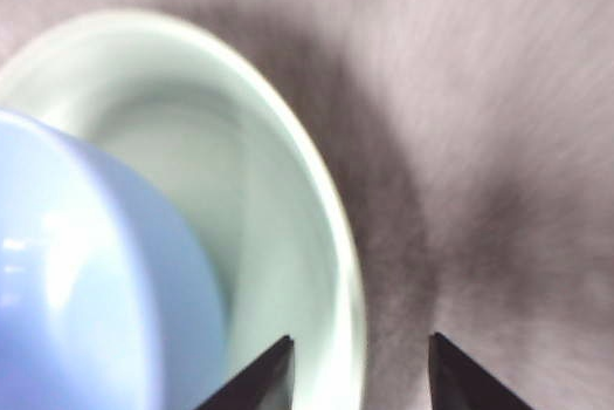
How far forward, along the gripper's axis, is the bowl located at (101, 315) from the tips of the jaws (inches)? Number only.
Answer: 2.4
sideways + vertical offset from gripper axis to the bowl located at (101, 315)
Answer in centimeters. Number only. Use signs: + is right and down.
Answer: -9.4, 2.7
